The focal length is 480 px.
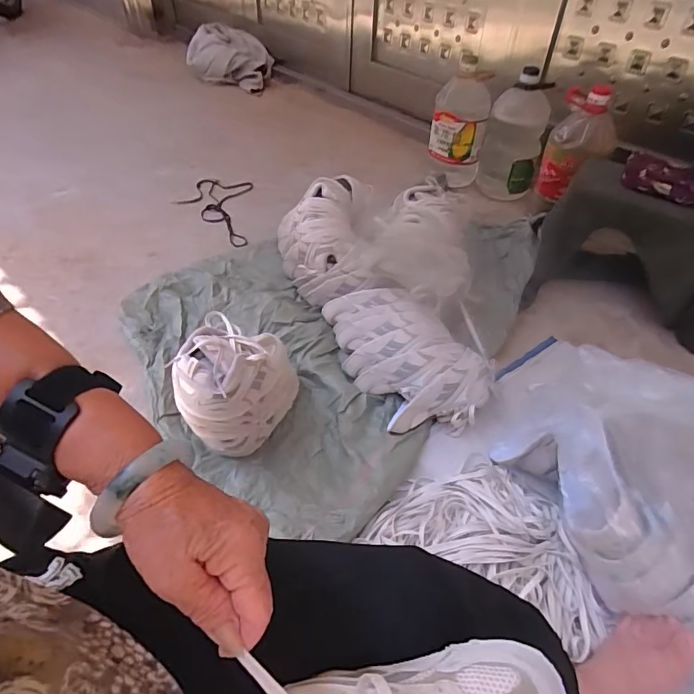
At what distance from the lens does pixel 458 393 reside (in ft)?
2.757

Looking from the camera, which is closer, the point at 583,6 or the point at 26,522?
the point at 26,522

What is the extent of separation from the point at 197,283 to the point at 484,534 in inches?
30.60

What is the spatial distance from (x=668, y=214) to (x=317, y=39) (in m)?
1.628

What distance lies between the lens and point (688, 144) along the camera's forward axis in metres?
1.226

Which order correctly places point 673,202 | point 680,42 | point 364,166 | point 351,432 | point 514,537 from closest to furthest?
point 514,537 < point 351,432 < point 673,202 < point 680,42 < point 364,166

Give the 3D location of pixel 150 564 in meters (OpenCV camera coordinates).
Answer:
(-0.100, 0.111, 0.245)

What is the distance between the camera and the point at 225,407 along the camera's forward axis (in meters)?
0.712

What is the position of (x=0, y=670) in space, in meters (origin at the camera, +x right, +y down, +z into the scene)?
(-0.170, 0.159, 0.236)

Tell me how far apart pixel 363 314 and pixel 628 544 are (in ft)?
1.886

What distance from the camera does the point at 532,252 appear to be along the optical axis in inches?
44.62

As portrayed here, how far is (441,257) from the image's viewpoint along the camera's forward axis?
2.937 ft

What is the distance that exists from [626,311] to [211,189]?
120.1 cm

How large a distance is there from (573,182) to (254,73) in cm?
155.2

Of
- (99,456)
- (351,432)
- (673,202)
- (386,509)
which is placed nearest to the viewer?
(99,456)

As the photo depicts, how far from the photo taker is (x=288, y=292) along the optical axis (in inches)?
44.64

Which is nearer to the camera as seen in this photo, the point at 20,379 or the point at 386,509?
the point at 20,379

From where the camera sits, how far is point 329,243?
1.025m

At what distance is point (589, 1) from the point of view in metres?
1.270

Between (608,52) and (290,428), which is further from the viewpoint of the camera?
(608,52)

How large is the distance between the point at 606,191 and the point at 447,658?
3.375 ft

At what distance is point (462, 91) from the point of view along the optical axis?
135.1 cm

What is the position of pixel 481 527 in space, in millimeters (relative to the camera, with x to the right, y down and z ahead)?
(190, 256, 680)
